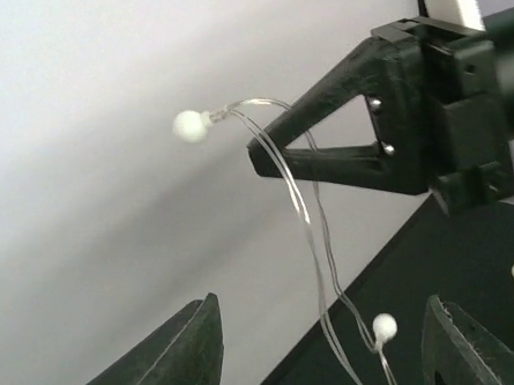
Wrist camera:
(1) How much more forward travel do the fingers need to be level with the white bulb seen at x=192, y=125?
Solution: 111 millimeters
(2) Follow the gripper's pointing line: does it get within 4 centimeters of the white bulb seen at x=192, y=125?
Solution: no
